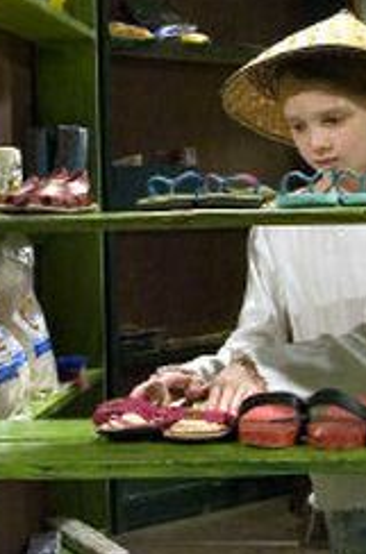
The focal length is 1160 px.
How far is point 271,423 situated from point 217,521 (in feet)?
7.57

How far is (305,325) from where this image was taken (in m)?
2.16

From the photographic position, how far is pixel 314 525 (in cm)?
374

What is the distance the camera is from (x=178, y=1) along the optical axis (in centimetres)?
413

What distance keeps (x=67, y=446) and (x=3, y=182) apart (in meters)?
0.98

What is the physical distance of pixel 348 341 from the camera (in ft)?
6.49

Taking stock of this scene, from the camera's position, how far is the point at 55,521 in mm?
3384

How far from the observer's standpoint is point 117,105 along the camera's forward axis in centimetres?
402

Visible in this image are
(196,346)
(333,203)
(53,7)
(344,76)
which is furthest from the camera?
(196,346)

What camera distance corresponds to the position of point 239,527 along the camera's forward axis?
12.8 ft

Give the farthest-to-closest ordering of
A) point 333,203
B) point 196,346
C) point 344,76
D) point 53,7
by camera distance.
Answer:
1. point 196,346
2. point 53,7
3. point 344,76
4. point 333,203

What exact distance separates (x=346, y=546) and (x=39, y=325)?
0.99 meters

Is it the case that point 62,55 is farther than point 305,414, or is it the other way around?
point 62,55

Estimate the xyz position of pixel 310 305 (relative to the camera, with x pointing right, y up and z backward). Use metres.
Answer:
(0.24, -0.05, -2.16)

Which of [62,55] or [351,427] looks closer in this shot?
[351,427]

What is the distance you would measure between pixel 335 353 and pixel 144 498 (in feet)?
6.69

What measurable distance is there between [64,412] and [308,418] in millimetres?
1453

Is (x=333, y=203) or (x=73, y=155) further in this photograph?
(x=73, y=155)

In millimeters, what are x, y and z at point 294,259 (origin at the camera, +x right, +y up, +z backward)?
(211, 33, -2183)

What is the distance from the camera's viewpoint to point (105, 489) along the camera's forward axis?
11.7 feet

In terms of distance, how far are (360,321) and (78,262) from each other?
4.69 feet

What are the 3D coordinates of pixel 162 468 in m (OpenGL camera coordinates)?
(-0.03, -0.28, -1.73)

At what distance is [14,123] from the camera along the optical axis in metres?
3.20
